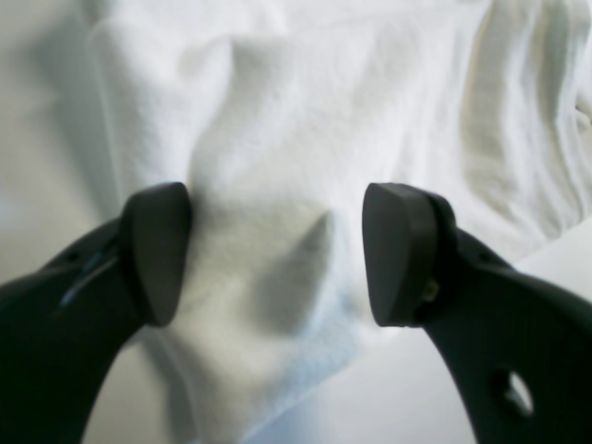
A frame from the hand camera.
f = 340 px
Out of point (x=127, y=396) and point (x=414, y=302), the one further from the camera is point (x=127, y=396).
As for point (x=6, y=53) and point (x=481, y=364), the farther away is point (x=6, y=53).
Subtracting the depth of point (x=568, y=406) from that of point (x=21, y=37) gives 56 millimetres.
